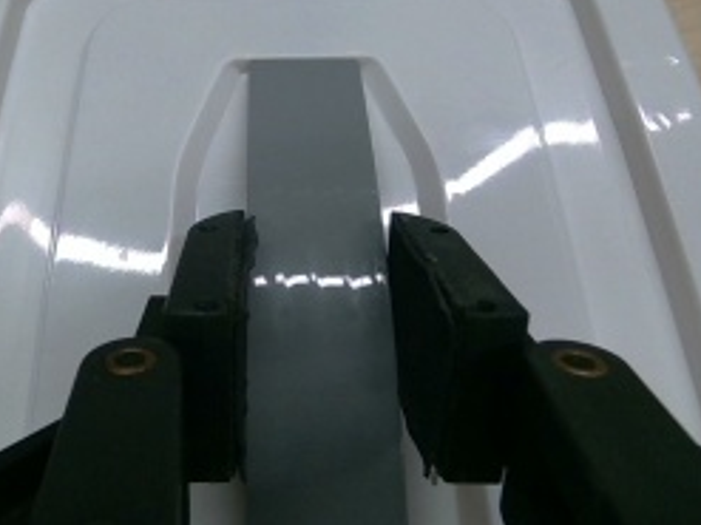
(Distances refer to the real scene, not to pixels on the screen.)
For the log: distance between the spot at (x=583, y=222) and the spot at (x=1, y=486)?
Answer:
The distance of the spot at (x=583, y=222) from the spot at (x=1, y=486) is about 12.1 cm.
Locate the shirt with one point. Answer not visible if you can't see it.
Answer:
not visible
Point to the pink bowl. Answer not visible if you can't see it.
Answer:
not visible
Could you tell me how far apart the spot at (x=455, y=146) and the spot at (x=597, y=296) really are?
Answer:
From the spot at (x=455, y=146) to the spot at (x=597, y=296) it is 4.4 cm.
